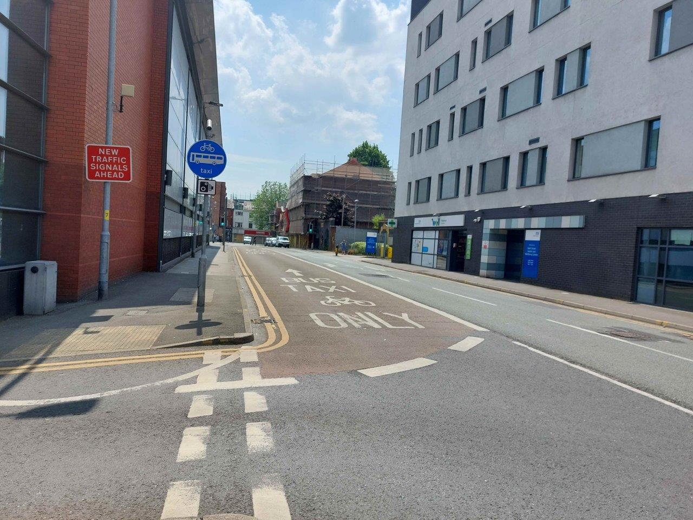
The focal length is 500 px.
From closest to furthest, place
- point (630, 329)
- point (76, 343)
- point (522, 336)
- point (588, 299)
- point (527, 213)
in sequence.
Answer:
1. point (76, 343)
2. point (522, 336)
3. point (630, 329)
4. point (588, 299)
5. point (527, 213)

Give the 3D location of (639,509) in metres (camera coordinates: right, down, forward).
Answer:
(1.87, 1.59, 3.21)

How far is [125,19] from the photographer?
44.2ft

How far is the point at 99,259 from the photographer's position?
11.6m

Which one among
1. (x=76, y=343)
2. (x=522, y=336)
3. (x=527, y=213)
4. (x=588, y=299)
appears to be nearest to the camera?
(x=76, y=343)

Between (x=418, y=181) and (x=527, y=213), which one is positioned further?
(x=418, y=181)

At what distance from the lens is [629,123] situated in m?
17.5

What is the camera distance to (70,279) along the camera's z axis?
10.1 meters

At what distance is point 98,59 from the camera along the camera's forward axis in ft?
35.1

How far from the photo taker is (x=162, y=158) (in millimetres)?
18234

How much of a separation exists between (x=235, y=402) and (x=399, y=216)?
35.3m

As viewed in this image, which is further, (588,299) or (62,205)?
(588,299)

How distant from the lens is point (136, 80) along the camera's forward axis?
50.6ft

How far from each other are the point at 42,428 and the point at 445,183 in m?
30.0

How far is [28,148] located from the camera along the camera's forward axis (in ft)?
30.1

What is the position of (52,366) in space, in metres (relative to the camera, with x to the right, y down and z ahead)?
(-3.59, 1.30, 6.13)

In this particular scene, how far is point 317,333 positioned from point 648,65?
1552 cm

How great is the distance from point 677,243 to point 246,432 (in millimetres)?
16127

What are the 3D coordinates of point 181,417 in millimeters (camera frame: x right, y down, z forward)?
(-1490, 1421, 4539)

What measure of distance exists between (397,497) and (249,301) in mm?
9815

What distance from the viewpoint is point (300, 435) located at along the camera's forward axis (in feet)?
13.8

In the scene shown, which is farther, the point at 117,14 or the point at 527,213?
the point at 527,213

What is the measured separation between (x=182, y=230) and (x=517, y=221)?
16974 millimetres
